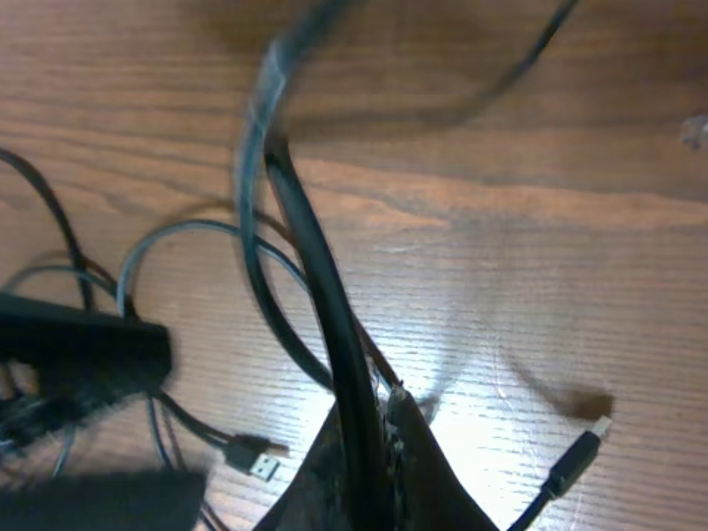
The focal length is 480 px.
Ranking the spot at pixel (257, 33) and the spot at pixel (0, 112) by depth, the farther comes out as the spot at pixel (0, 112).
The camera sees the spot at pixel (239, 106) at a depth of 26.4 cm.
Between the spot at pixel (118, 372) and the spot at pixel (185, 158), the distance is 19.4 cm.
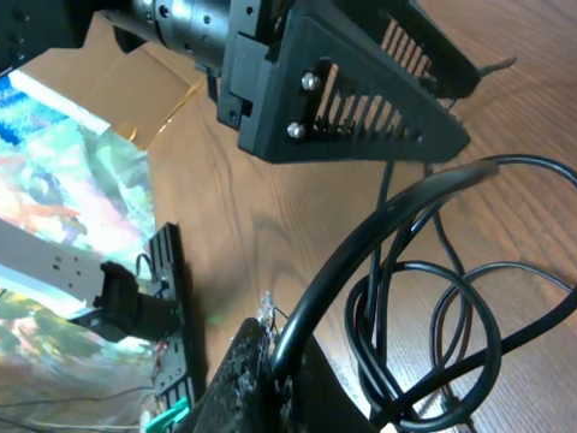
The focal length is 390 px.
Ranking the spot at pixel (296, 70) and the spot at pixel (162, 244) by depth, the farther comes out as the spot at pixel (162, 244).
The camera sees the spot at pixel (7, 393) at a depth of 136.8 cm.
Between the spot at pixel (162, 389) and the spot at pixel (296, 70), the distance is 50.6 cm.
